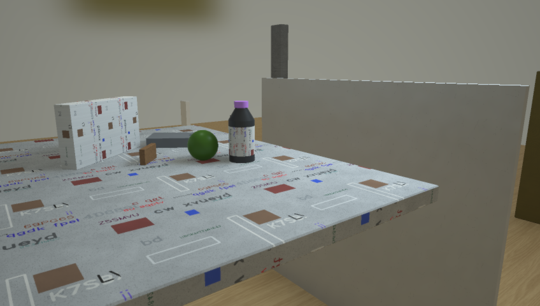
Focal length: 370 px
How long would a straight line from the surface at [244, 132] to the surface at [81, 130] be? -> 0.327m
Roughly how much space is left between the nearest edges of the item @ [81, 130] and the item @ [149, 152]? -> 0.091m
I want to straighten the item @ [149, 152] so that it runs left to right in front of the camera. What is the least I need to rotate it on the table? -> 87°
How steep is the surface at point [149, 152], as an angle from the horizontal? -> 90°
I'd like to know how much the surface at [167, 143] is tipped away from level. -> 90°
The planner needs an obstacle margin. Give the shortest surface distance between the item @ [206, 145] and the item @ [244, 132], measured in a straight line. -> 0.023m
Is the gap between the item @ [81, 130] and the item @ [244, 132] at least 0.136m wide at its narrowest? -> Yes
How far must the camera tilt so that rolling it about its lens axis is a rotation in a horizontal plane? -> 77°
